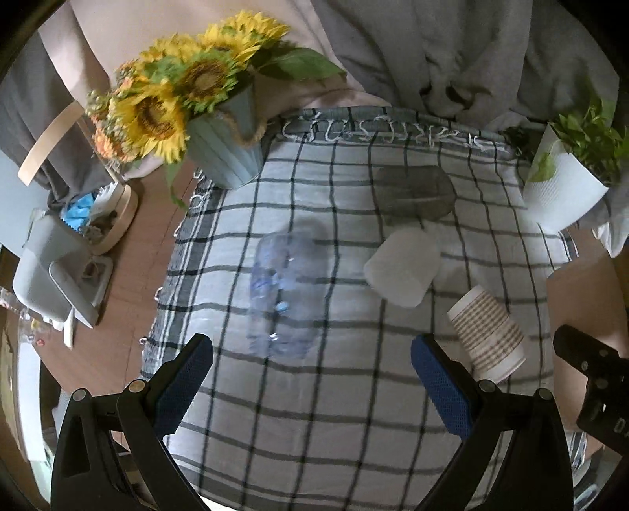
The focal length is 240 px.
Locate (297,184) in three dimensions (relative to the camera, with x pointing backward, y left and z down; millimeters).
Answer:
(-353, 22, -125)

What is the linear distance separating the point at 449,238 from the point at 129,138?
1.308 feet

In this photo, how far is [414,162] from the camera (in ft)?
1.12

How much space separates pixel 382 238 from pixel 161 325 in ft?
1.05

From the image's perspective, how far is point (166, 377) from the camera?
0.227 feet

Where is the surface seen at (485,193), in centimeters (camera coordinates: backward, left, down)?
(-30.2, -28.0, -11.8)

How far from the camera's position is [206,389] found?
0.24 metres

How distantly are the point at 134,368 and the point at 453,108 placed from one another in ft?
2.25

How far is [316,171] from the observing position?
0.36 m

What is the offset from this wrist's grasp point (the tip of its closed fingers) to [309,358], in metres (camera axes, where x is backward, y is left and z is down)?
(-0.116, 0.002, 0.064)

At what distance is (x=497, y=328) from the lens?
0.564ft

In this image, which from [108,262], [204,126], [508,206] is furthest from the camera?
[108,262]

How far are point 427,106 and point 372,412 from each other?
0.47 metres

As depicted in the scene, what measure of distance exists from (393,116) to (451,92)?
12.2 centimetres

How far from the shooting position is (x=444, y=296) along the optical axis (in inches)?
9.88

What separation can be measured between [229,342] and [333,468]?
188mm

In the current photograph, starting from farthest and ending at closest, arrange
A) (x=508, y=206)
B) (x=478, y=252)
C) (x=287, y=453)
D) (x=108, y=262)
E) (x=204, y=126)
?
1. (x=108, y=262)
2. (x=508, y=206)
3. (x=478, y=252)
4. (x=204, y=126)
5. (x=287, y=453)

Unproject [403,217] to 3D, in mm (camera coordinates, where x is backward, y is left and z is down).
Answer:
(-303, -123, -66)

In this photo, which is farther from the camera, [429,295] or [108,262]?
[108,262]

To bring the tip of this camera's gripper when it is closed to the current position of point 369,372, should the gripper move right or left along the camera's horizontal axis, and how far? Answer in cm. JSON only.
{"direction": "right", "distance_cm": 6.1}

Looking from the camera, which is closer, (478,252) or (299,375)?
(299,375)

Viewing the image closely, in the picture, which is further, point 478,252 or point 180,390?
point 478,252

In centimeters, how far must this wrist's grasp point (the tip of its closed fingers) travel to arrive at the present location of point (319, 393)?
13.9

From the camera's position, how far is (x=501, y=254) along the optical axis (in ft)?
0.85

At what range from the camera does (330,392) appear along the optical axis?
0.23 m

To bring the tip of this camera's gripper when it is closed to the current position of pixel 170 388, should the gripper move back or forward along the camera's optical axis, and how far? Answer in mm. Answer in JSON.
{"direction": "back", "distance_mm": 65}

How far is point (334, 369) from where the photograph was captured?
23.7cm
